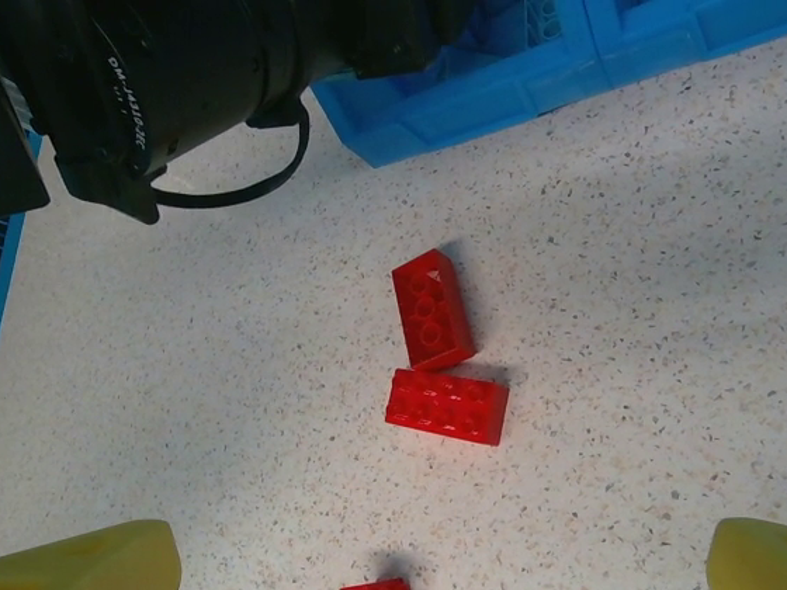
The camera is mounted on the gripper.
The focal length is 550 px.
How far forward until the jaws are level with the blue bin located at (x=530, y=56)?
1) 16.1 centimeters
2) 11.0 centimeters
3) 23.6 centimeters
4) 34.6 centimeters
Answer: 3
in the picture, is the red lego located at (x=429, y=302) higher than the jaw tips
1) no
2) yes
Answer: 2
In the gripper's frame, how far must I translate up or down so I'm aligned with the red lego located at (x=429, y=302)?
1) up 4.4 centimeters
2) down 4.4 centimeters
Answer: 2
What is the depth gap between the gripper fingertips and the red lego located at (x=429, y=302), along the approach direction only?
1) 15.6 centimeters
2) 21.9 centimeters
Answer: 2
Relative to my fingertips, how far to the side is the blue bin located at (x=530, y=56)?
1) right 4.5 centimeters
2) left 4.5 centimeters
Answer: 1
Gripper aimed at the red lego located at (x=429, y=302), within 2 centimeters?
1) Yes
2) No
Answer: 2
